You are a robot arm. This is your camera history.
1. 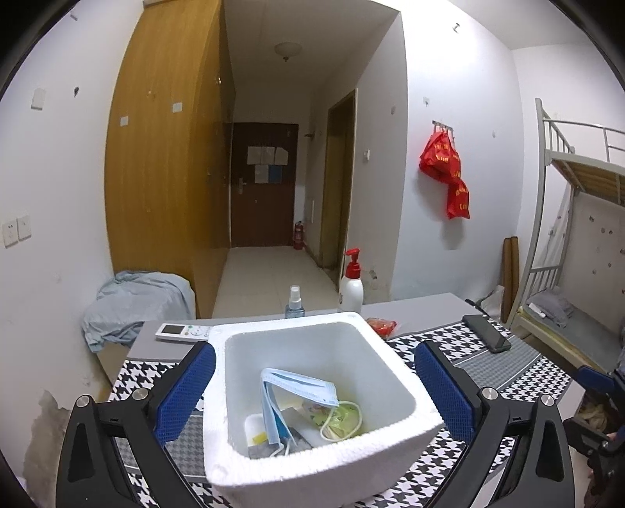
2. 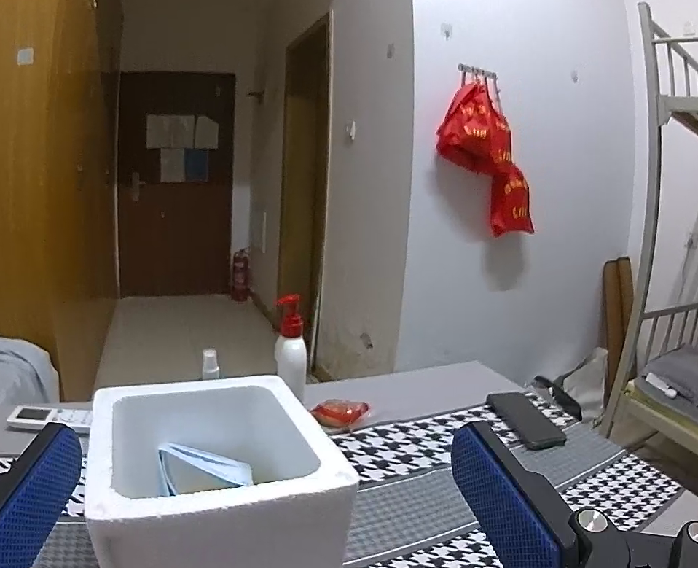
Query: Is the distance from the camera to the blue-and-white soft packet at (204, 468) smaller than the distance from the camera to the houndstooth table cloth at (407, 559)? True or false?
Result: True
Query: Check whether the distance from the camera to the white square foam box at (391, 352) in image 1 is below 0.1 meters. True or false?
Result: False
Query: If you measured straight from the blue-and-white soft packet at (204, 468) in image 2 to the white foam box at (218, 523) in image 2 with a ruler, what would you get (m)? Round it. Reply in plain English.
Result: Somewhere around 0.1 meters.
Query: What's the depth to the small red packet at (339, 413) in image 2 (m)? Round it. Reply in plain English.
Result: About 0.6 meters.
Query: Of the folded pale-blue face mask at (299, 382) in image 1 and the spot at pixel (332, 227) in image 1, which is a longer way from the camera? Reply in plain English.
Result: The more distant is the spot at pixel (332, 227) in image 1.
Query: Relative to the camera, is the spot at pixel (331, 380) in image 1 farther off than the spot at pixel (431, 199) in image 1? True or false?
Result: False
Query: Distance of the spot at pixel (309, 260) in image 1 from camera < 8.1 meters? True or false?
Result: True
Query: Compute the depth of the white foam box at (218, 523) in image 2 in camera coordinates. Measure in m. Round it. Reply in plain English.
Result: 0.2 meters, roughly.
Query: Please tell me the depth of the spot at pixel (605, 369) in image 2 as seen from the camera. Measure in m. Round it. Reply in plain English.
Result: Looks like 2.2 meters.
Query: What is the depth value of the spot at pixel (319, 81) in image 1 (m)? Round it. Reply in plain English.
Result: About 2.6 meters.
